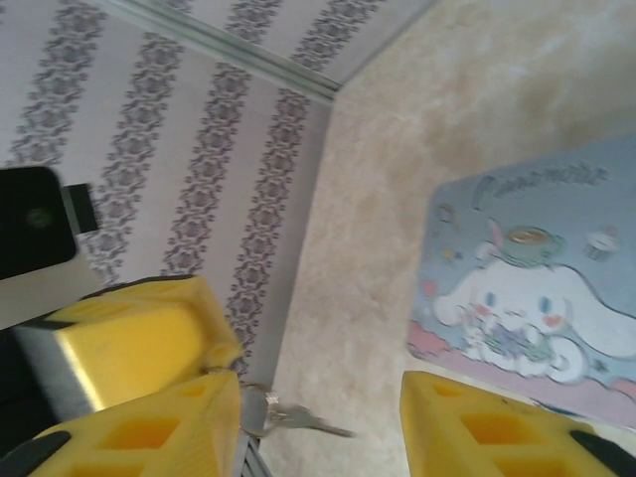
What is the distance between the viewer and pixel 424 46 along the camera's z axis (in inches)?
20.38

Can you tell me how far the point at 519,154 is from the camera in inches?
12.96

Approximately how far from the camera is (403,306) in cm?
42.3

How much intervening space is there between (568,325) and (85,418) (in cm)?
19.6

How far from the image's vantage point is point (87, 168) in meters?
0.67

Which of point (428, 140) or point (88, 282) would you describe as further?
point (428, 140)

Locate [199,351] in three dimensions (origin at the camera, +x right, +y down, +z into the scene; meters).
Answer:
(-0.034, 0.031, 0.110)

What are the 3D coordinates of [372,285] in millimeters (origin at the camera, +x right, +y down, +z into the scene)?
(68, 54, 492)

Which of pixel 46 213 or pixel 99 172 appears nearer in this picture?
pixel 46 213

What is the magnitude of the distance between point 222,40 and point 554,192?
0.72 m

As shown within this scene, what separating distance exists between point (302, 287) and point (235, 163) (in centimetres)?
28.3

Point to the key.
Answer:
(298,422)

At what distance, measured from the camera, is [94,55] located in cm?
68.0

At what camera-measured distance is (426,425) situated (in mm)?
73

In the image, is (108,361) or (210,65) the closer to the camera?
(108,361)

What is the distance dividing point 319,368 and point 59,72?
65.3 cm

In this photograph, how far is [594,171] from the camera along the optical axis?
18.8 centimetres

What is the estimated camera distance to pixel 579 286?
18.1cm
